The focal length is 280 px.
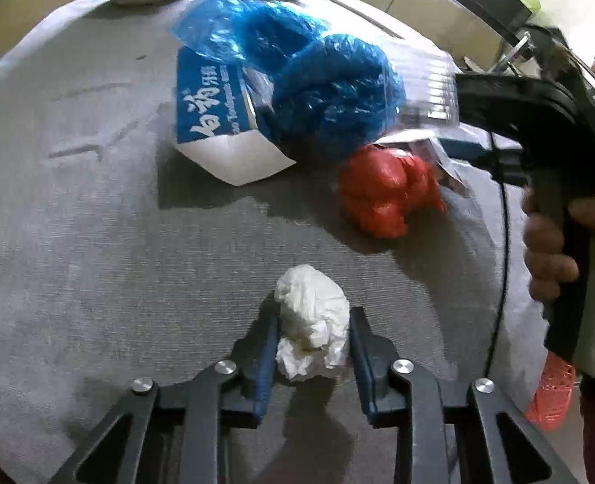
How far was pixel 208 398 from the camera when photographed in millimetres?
65

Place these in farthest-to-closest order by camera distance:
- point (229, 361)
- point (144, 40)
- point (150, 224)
point (144, 40) → point (150, 224) → point (229, 361)

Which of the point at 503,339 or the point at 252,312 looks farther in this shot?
the point at 503,339

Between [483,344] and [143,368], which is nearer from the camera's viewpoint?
[143,368]

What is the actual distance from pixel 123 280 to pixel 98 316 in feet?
0.07

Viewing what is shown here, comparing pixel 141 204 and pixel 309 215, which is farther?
pixel 309 215

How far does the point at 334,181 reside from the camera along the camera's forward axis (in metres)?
0.18

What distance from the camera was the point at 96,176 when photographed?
0.13 metres

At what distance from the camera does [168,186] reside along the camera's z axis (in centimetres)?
14.3

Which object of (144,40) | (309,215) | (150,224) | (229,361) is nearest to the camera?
(229,361)

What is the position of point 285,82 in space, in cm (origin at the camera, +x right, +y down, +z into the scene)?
(-0.6, -7.5, 11.3)

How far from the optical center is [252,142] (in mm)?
127

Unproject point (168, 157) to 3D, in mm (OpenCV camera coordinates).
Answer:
(-79, -51, 150)

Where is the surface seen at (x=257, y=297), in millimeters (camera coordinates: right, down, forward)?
(-20, 28, 135)

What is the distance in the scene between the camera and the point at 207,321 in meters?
0.12

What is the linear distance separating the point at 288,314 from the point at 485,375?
6.69 inches

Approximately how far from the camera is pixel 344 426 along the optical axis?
119 mm

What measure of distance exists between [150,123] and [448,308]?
0.24m

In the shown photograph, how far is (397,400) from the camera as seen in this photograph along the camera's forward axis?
0.07 m

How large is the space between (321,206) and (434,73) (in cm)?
10.6

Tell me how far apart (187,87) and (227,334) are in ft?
0.40

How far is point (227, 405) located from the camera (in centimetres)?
6.7

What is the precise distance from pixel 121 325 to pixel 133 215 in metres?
0.06
